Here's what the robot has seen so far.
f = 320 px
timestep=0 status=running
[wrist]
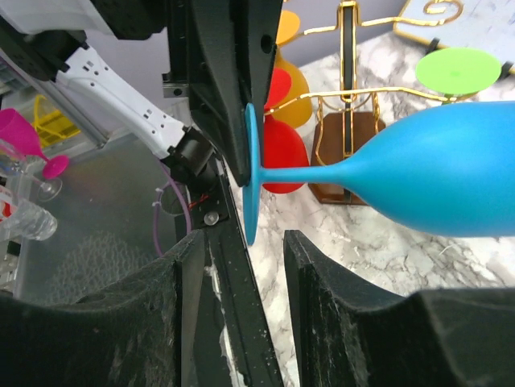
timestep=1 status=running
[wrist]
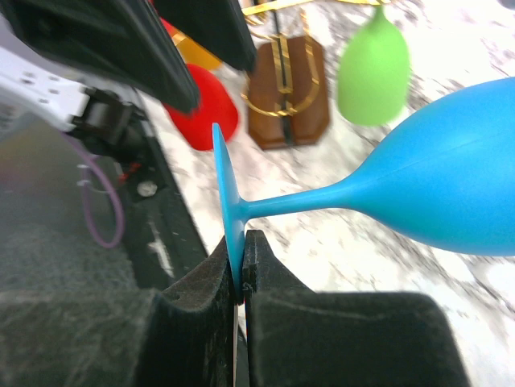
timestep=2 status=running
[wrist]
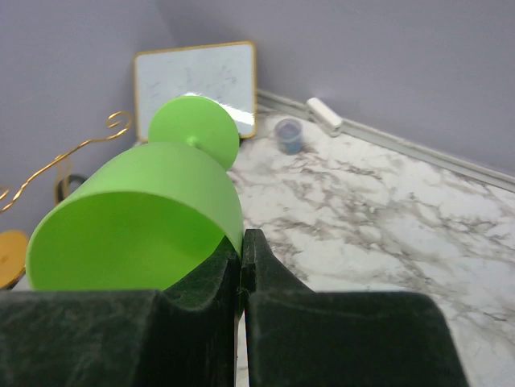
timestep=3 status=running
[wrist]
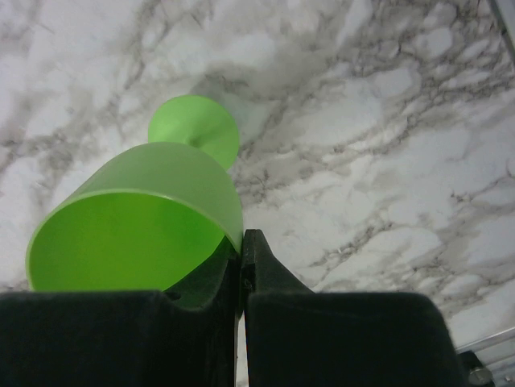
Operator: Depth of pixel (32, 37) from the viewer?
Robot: About 28.0 cm.
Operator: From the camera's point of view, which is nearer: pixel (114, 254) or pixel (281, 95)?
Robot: Should be pixel (114, 254).
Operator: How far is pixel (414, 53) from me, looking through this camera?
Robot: Maybe 26.6 cm.
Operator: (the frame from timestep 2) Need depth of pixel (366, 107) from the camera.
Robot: About 66.9 cm from the camera.
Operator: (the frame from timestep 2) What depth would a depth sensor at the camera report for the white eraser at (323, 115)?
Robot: I'd say 69.5 cm.
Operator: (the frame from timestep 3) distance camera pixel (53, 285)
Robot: 12.4 cm from the camera.
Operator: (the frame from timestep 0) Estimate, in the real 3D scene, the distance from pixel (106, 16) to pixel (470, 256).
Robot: Roughly 56.1 cm.
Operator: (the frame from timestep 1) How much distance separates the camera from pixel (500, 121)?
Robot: 11.1 cm, roughly.
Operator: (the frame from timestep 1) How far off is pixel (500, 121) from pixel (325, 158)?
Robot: Estimated: 38.2 cm.
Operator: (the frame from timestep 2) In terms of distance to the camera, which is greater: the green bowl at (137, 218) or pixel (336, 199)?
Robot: Pixel (336, 199) is deeper.
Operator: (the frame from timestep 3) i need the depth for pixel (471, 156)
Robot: Approximately 29.8 cm.
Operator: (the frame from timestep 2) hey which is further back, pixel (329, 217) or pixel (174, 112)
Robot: pixel (329, 217)
